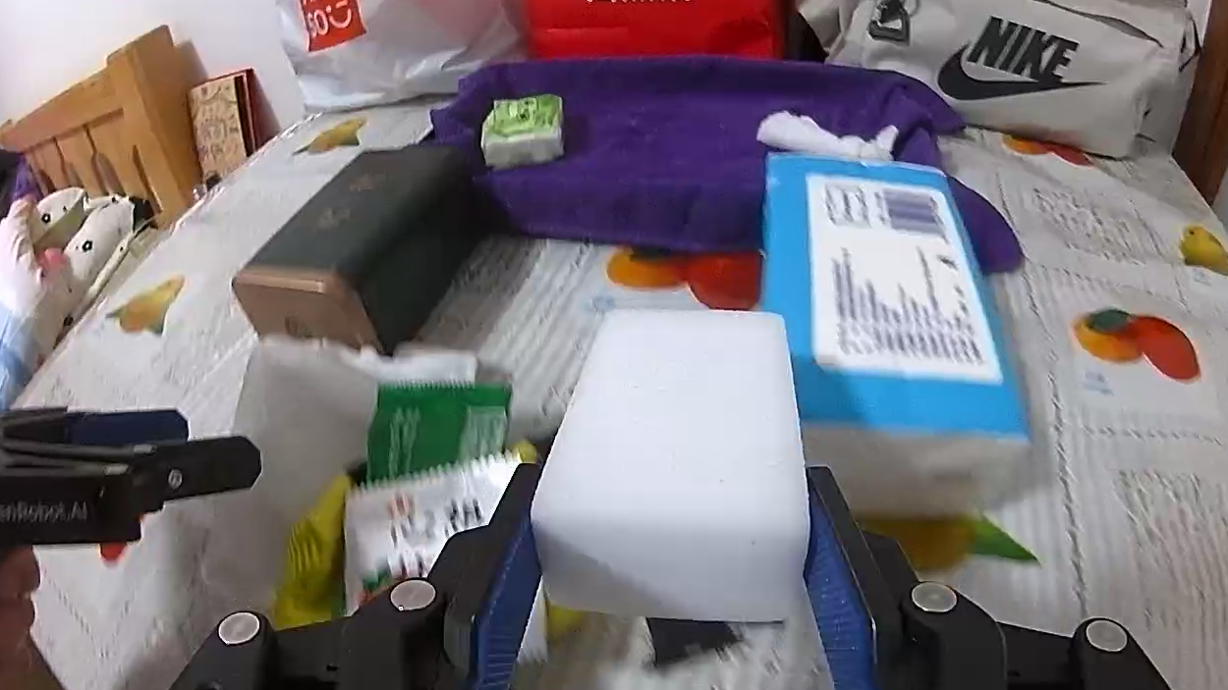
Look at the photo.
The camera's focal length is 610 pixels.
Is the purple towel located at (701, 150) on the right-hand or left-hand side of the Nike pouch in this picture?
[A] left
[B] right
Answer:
[A]
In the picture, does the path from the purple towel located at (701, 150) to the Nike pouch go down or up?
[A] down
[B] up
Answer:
[B]
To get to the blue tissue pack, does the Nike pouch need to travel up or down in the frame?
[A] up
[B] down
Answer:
[B]
